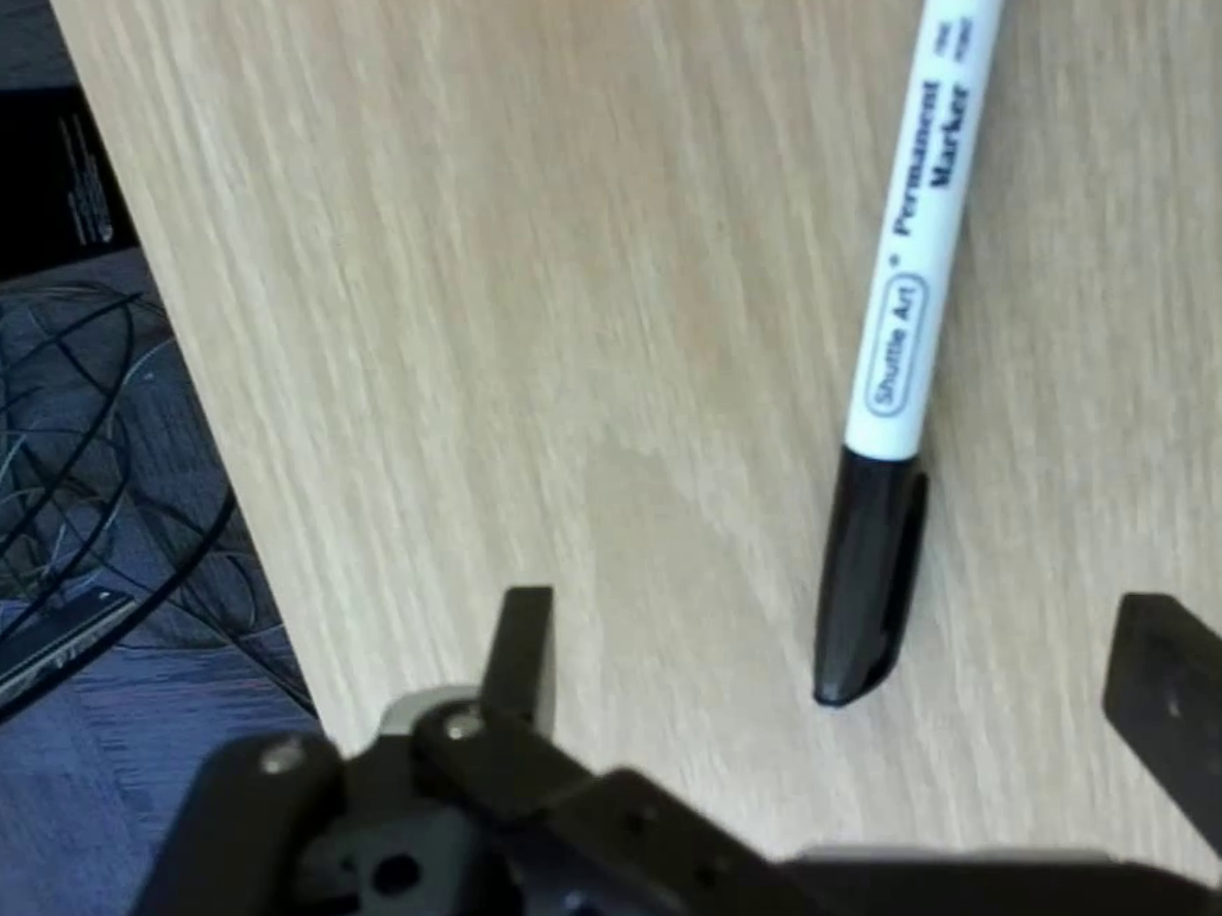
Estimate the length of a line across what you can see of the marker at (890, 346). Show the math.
Real span ≈ 1.3 cm
Endpoints: (863, 342), (937, 353)
Apparent span = √((937 - 863)² + (353 - 342)²) = 75 px
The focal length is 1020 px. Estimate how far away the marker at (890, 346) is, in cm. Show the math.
Depth = focal length · real span / apparent span = 1020 · 1.3 / 75 = 17.7 cm
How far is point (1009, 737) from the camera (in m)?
0.212
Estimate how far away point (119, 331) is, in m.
1.037
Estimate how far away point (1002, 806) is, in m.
0.220
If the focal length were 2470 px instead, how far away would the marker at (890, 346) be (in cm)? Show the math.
Depth = focal length · real span / apparent span = 2470 · 1.3 / 75 = 42.8 cm
